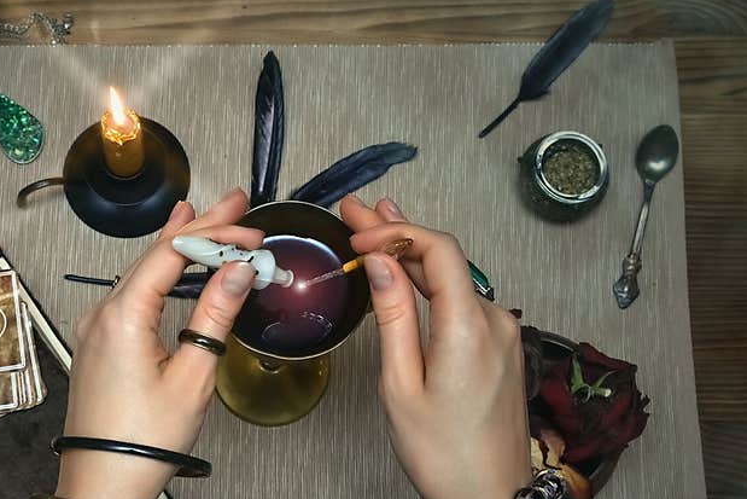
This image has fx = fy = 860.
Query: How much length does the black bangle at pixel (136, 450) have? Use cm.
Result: 7.3 cm
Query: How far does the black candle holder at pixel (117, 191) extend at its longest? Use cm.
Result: 10.1 cm
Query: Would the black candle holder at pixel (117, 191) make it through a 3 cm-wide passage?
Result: no
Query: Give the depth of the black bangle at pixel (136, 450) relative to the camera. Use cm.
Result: 38.1 cm
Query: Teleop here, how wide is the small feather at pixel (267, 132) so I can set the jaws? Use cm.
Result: 1.7 cm
